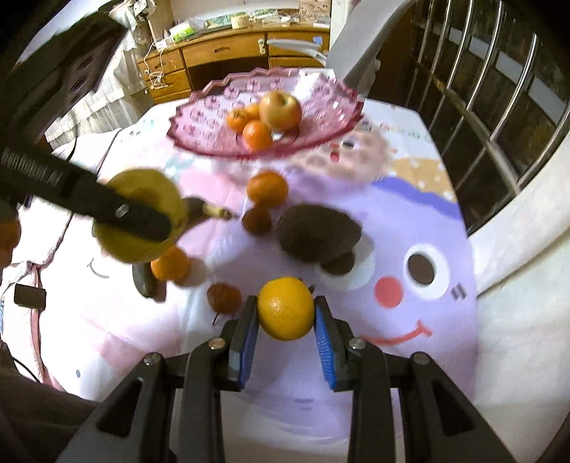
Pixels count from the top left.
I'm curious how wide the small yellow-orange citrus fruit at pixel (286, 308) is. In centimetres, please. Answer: 2.8 cm
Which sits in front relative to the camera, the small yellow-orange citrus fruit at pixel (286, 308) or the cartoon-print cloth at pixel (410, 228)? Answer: the small yellow-orange citrus fruit
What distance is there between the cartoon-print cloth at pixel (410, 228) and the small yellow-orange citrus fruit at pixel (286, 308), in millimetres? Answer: 203 mm
